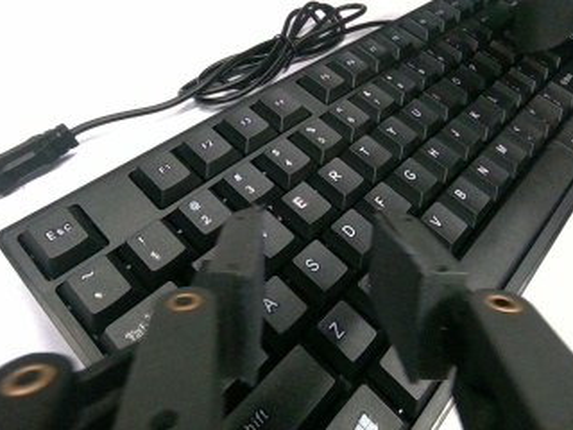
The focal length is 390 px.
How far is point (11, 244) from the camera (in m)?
0.12
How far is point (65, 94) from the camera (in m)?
0.18
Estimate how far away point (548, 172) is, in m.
0.17
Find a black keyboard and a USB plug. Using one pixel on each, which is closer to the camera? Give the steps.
Black keyboard: at (452, 129), depth ≈ 17.0 cm
USB plug: at (6, 169), depth ≈ 13.9 cm
Depths: 13.9 < 17.0
Closer to the camera: USB plug
